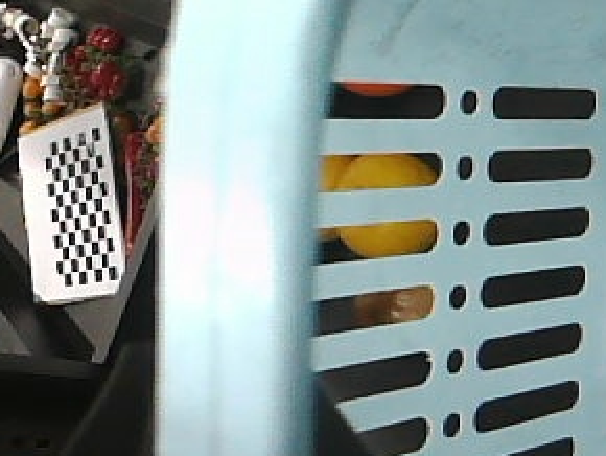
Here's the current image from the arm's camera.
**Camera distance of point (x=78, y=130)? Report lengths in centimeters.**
114.5 cm

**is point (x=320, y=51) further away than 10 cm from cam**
nope

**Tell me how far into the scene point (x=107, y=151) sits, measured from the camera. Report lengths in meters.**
1.105 m

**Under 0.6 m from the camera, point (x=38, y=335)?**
nope

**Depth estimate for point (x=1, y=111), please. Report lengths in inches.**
52.9 in

